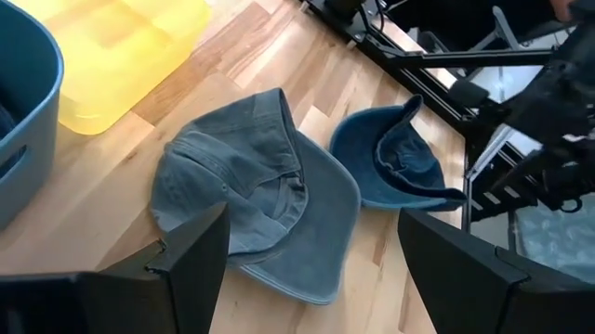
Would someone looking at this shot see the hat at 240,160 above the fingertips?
yes

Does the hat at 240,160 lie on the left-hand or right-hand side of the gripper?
left

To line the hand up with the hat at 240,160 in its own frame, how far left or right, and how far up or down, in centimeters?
7.5 to the left, 4.6 down

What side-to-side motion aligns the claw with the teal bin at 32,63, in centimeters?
18.8 to the left

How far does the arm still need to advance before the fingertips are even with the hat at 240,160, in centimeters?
21.0

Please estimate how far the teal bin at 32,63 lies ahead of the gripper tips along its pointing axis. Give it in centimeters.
11.3

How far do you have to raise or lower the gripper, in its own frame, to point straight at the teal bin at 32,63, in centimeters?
5.4 up

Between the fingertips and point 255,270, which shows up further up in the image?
the fingertips

